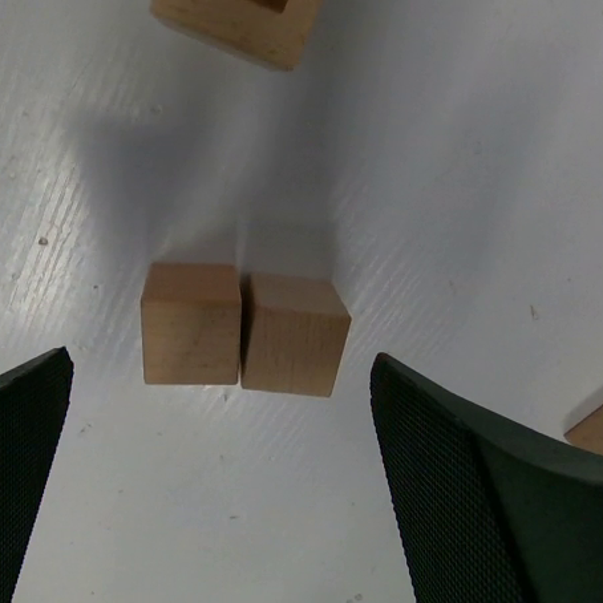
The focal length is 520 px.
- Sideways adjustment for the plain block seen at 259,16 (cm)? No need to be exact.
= right: 1
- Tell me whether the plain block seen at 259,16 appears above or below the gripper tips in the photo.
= above
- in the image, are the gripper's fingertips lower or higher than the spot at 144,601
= higher
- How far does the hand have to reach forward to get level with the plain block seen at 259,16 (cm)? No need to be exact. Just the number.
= 2
